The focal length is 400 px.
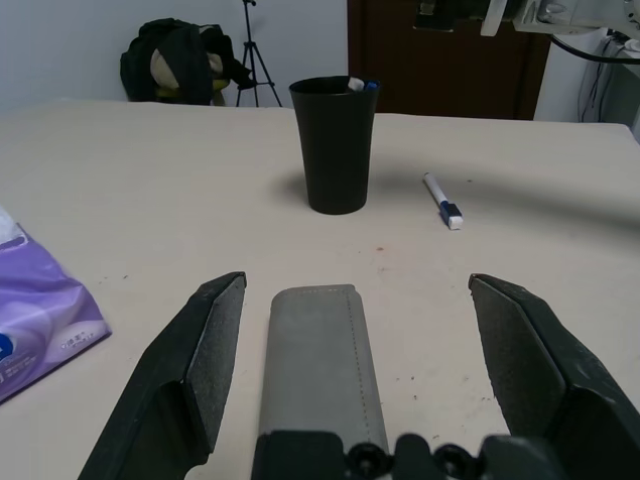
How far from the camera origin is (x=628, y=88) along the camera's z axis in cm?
156.6

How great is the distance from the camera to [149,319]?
278mm

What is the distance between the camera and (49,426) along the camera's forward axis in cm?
21.0

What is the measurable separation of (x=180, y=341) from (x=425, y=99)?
220.2cm

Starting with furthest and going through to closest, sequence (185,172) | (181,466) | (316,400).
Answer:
(185,172) > (316,400) > (181,466)

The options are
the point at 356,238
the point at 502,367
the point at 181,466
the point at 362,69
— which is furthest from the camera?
the point at 362,69

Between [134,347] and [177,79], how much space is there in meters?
1.398

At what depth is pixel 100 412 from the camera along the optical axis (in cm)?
21.6

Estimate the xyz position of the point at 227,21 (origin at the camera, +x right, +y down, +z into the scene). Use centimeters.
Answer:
(-48.2, -113.6, 205.6)

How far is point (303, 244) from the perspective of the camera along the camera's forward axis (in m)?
0.350

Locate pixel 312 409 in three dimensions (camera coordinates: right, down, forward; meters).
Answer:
(-0.003, 0.080, 0.184)

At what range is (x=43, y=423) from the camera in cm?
21.2

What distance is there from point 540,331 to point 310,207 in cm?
33.6

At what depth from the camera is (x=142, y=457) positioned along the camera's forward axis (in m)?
0.065

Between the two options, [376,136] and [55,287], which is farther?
[376,136]

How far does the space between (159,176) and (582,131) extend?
0.575 m

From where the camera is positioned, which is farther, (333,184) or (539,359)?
(333,184)

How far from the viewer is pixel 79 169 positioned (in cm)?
54.2

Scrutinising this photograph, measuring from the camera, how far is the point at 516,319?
9.4 centimetres

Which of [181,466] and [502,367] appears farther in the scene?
[502,367]

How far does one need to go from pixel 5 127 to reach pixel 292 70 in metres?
1.678

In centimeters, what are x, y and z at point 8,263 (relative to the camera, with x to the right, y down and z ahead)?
(-18.5, 1.4, 23.3)

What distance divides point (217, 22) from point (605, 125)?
1958mm
